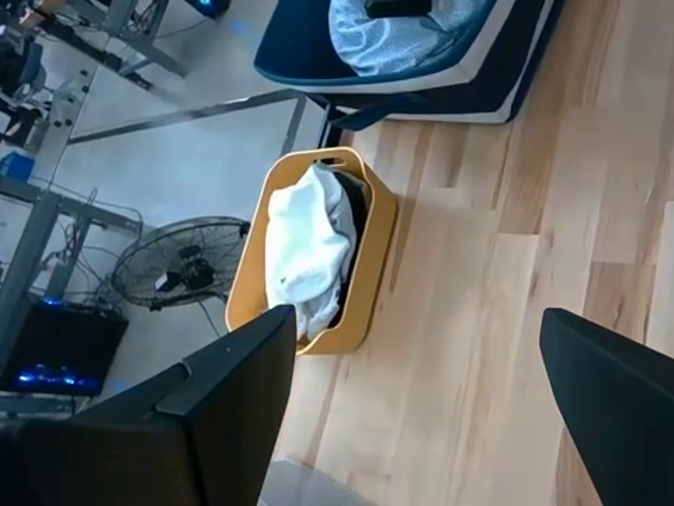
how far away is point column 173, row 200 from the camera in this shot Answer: It's 2925 mm away.
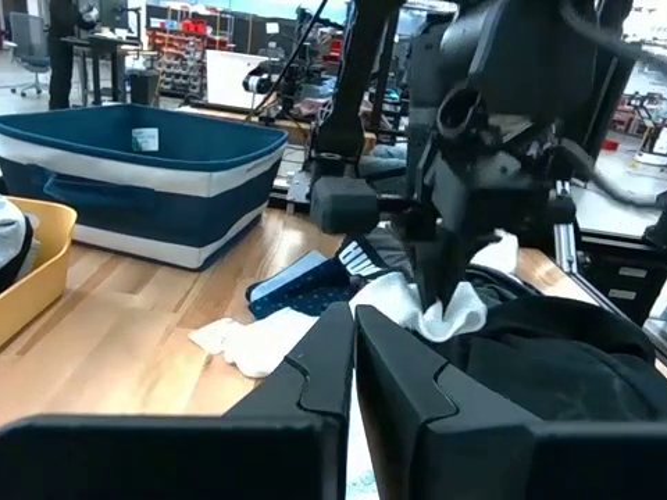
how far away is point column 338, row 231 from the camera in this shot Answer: It's 317 mm away.
